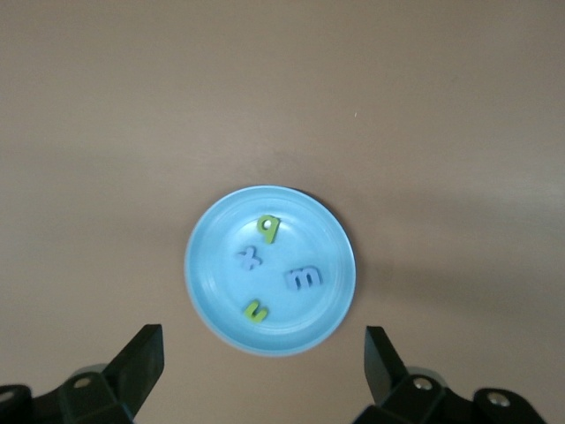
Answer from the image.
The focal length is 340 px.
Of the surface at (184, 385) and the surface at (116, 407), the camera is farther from the surface at (184, 385).
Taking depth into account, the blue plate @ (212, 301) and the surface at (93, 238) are 19 cm apart.
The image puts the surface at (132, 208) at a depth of 44 cm.
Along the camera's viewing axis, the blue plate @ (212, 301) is 42 cm out.
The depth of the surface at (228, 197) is 40 cm.
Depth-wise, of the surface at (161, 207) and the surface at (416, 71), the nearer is the surface at (416, 71).
